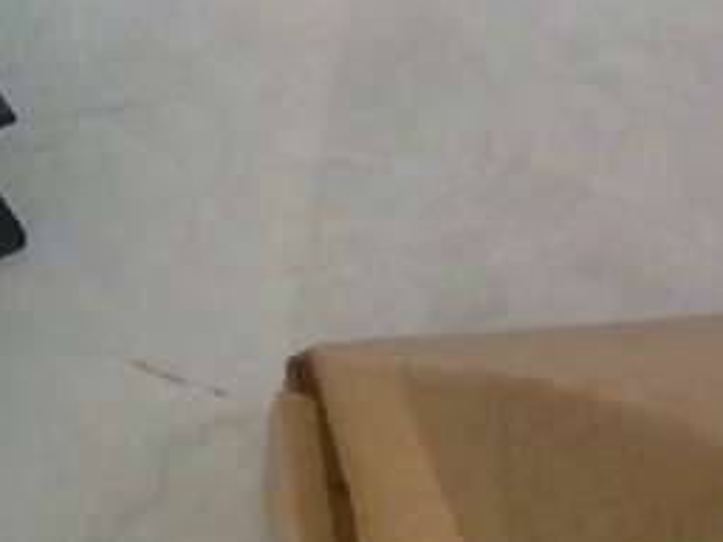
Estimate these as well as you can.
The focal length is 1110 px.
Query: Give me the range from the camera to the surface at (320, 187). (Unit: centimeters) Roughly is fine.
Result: Roughly 24 centimeters.
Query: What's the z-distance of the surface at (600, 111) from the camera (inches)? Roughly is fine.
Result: The camera is 10 inches from the surface at (600, 111).
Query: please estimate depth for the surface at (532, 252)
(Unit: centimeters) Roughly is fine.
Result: Around 24 centimeters.
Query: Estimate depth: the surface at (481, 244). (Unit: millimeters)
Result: I'd estimate 238 millimeters.
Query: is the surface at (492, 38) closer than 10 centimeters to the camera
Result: nope
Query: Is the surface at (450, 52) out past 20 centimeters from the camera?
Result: yep
